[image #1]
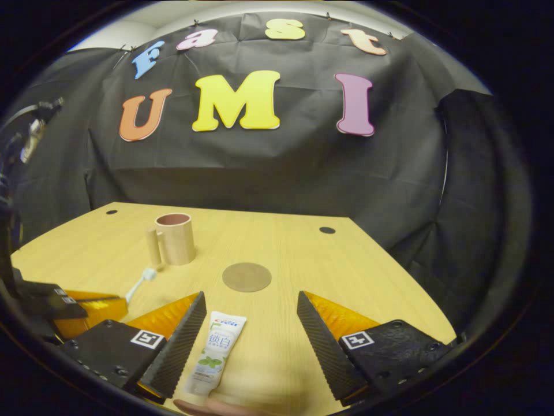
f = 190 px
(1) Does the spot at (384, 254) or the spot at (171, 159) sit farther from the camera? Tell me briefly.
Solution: That would be the spot at (171, 159).
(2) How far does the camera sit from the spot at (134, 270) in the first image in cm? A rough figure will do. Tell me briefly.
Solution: It's about 28 centimeters away.
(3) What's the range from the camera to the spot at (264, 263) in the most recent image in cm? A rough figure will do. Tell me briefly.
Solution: About 39 centimeters from the camera.
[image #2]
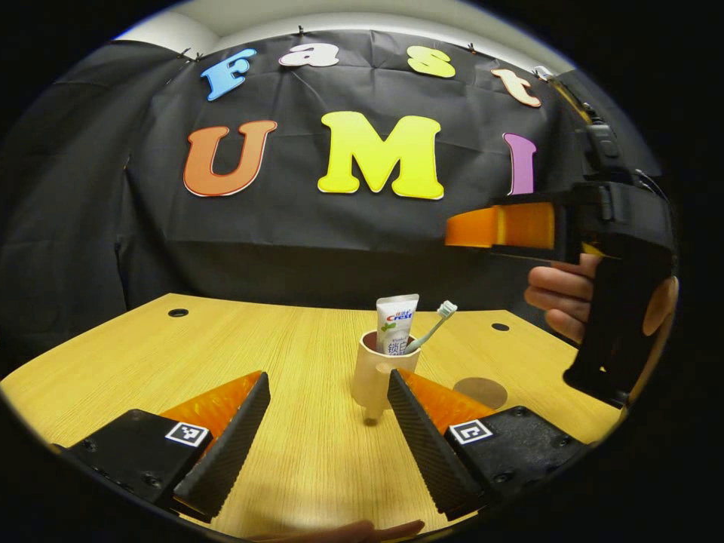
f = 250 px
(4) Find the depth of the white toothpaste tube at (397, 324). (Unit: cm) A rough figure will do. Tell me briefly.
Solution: Roughly 24 centimeters.
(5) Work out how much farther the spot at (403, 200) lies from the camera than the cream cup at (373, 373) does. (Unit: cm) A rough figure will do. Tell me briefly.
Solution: About 36 centimeters further away.
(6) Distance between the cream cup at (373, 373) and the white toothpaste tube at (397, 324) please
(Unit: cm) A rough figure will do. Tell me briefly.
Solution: About 7 centimeters.
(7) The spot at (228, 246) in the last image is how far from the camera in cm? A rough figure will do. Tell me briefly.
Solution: I'd say 56 centimeters.
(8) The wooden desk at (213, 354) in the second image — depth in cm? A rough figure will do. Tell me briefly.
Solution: Maybe 32 centimeters.
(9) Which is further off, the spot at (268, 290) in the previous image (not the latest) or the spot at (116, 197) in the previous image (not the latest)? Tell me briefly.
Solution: My answer is the spot at (116, 197) in the previous image (not the latest).
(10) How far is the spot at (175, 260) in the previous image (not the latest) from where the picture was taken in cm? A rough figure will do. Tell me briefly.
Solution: Somewhere near 33 centimeters.
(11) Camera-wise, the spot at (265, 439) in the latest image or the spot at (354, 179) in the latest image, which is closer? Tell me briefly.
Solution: Going with the spot at (265, 439) in the latest image.
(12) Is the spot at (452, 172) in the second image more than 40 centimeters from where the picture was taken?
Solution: yep
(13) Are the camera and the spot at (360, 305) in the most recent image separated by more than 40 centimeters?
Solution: yep
